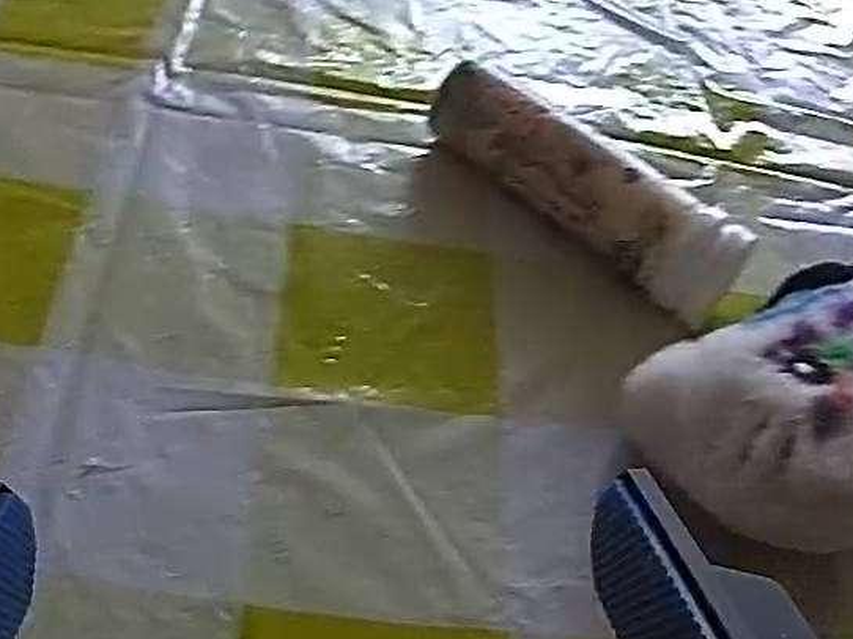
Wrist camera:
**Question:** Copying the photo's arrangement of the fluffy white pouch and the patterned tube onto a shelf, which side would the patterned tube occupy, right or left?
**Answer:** Left.

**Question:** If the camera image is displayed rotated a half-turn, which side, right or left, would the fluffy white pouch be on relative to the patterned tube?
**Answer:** Left.

